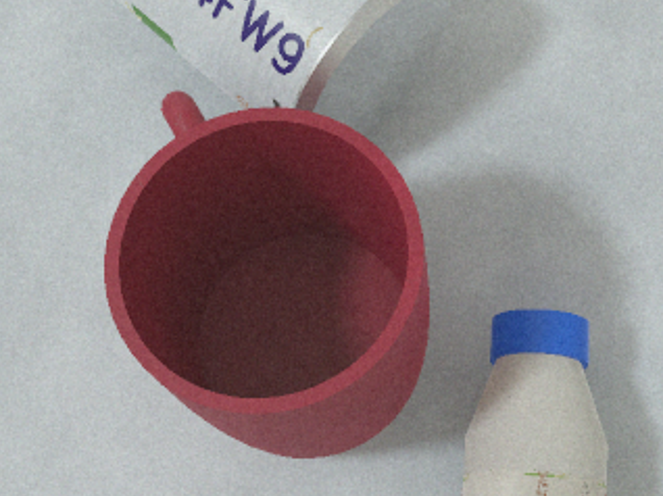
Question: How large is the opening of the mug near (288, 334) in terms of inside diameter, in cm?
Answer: 7.6

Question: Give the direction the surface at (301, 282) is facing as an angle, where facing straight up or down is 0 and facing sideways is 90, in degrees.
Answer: 0

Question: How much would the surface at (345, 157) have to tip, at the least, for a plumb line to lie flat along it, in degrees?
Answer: 0

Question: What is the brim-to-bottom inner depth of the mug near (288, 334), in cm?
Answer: 8.7

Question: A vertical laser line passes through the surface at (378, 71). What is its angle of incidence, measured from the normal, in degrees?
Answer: 90

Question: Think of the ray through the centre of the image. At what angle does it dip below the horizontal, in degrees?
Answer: 71

